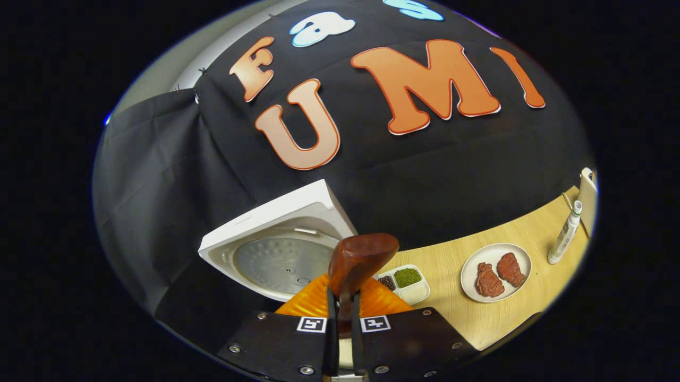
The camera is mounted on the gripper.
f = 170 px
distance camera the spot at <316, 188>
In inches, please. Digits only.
5.9
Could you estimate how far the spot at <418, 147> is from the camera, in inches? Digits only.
15.4
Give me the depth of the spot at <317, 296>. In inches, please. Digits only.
3.7
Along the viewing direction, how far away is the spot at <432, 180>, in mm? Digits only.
419
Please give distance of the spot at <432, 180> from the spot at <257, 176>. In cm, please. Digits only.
62.7
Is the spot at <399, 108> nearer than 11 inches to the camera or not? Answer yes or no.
No.
